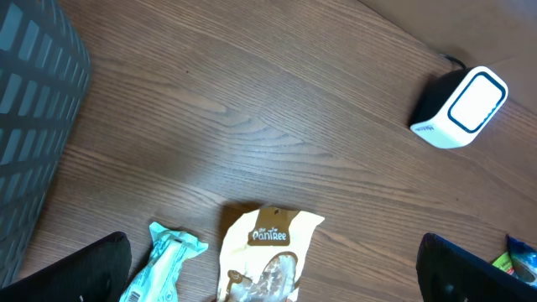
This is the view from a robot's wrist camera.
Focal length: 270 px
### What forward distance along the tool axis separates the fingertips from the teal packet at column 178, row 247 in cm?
19.0 cm

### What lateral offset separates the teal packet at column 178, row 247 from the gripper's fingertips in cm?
11.9 cm left

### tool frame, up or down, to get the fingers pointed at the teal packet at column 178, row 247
down

